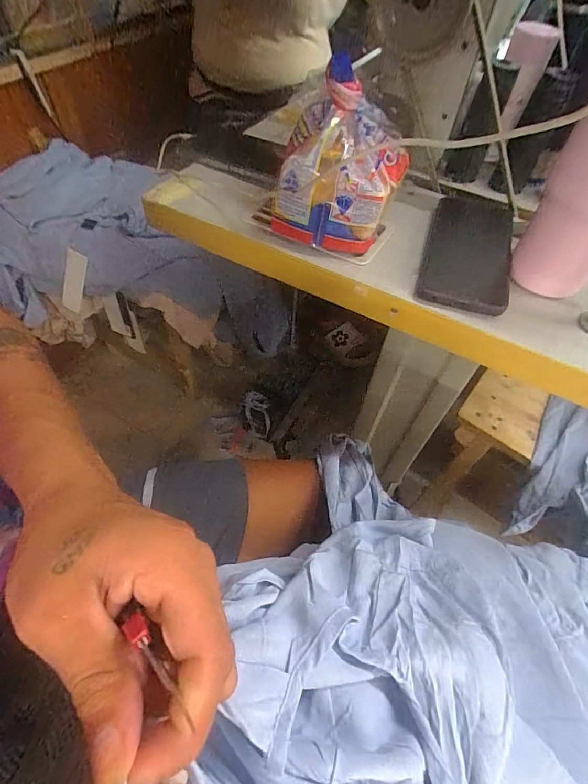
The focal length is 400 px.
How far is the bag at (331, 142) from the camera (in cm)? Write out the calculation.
Edges: (350, 62), (271, 229)
Real span ~ 17.3 cm
Span in the image = sqrt((350 - 271)**2 + (229 - 62)**2) = 185 px
Distance from the camera = focal length * real span / span in the image = 400 * 17.3 / 185 = 37.4 cm
